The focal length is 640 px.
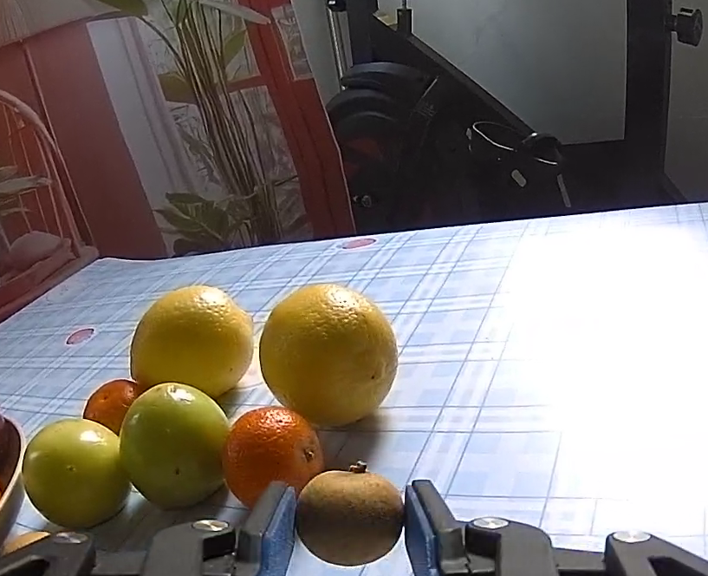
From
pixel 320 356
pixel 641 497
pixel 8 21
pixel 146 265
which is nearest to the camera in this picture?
pixel 641 497

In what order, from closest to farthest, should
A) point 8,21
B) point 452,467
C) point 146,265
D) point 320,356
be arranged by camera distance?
1. point 452,467
2. point 320,356
3. point 146,265
4. point 8,21

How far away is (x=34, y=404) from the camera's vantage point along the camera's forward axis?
1.232ft

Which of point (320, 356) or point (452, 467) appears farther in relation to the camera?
point (320, 356)

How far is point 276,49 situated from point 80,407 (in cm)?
92.7

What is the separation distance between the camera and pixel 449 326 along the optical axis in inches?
12.78

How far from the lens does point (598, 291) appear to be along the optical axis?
31.5 centimetres

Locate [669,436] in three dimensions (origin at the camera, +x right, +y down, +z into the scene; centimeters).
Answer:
(11.0, 5.0, 20.1)

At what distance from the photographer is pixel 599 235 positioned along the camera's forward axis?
0.379 meters

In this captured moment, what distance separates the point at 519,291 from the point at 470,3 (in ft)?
3.802

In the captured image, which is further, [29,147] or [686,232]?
[29,147]

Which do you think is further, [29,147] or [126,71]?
[126,71]

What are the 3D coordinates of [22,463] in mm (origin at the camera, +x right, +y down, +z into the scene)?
(-139, 72, 239)

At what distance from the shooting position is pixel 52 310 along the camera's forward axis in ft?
1.836

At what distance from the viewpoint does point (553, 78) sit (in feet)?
4.079

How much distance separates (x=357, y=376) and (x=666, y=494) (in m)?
0.122

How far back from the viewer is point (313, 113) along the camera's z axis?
3.922 ft

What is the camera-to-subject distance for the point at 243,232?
3.745ft

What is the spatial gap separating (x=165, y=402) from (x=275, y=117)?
0.983 metres

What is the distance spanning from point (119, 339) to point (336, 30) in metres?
1.101

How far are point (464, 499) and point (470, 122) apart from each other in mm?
982

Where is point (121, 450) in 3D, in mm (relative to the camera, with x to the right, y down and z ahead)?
(-91, 63, 237)

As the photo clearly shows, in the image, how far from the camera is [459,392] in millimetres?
268
